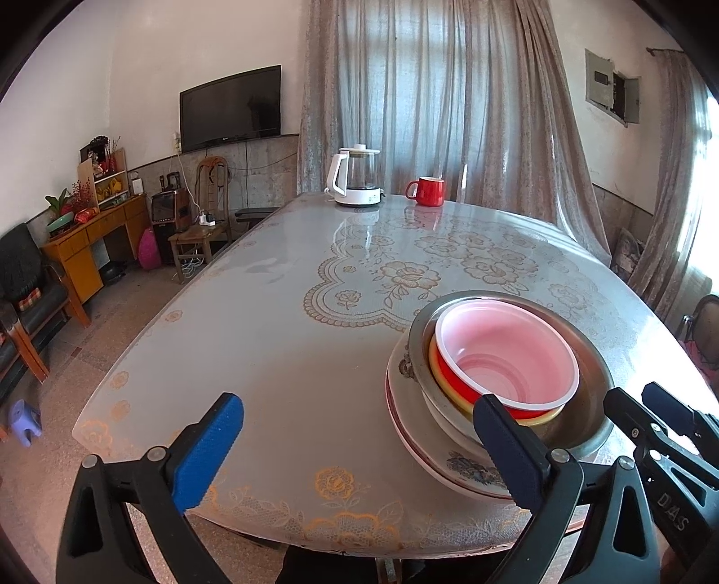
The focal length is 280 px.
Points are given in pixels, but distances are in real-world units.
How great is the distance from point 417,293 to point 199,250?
2294 millimetres

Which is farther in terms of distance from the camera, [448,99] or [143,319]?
[143,319]

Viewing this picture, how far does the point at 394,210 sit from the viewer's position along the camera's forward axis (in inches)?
28.56

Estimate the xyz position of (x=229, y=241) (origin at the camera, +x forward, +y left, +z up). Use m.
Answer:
(2.134, 1.093, 0.625)

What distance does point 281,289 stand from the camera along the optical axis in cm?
36.4

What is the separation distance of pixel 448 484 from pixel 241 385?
7.49 inches

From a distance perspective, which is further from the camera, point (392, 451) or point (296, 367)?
point (296, 367)

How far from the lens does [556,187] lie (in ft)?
4.490

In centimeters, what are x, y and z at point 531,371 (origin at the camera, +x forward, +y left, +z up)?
(19.4, -14.5, -4.8)

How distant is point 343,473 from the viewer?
171 mm

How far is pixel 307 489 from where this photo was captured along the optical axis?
0.525ft

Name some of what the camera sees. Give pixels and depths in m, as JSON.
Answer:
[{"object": "red bowl", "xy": [458, 379], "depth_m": 0.146}, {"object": "patterned plate", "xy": [463, 463], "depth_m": 0.138}, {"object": "kettle", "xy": [355, 182], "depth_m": 0.699}, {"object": "table", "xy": [279, 333], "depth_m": 0.293}]

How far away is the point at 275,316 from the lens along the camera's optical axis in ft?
1.036

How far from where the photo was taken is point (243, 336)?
285 millimetres

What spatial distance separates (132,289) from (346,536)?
8.719 ft

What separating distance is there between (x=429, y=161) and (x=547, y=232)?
126.7 centimetres

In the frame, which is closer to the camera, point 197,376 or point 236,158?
point 197,376

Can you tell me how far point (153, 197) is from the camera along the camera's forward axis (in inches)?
73.99
